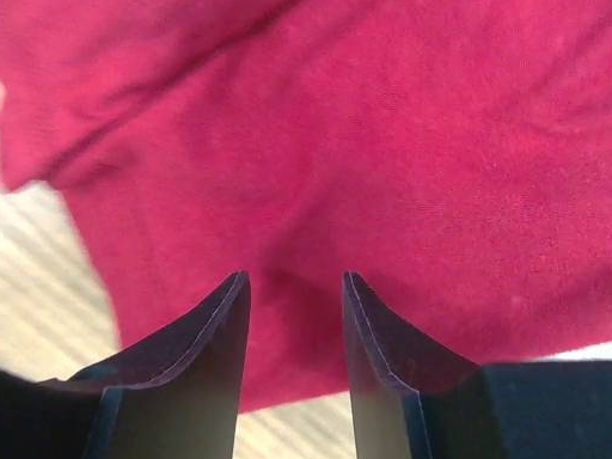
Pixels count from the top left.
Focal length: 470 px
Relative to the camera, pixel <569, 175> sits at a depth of 14.0 cm.
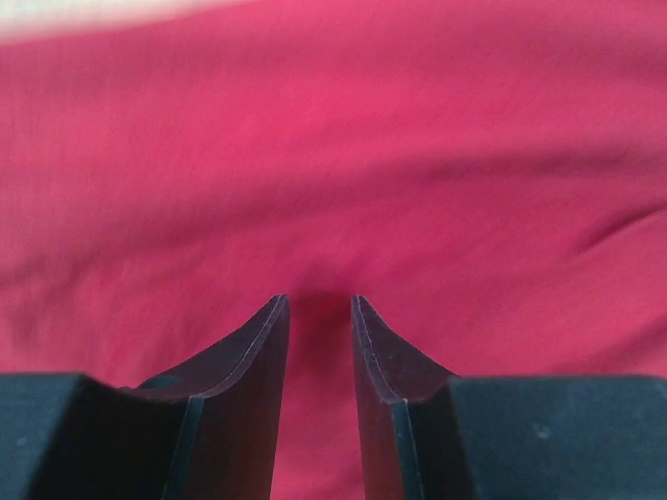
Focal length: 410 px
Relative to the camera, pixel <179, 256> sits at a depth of 16.3 cm.
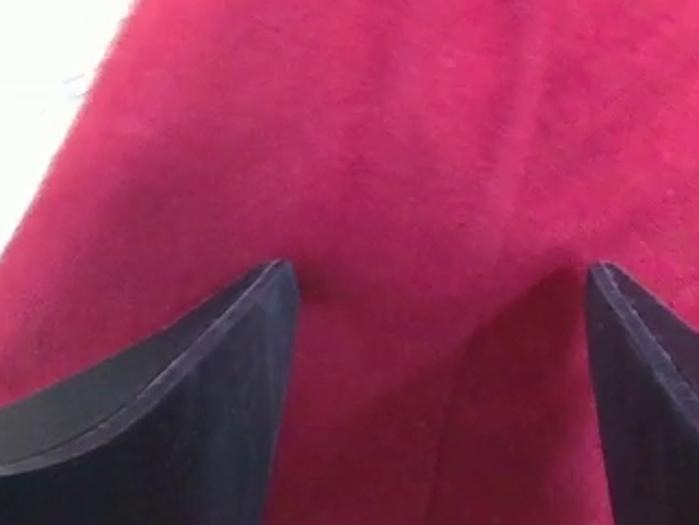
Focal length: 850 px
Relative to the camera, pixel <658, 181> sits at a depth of 15.0 cm.
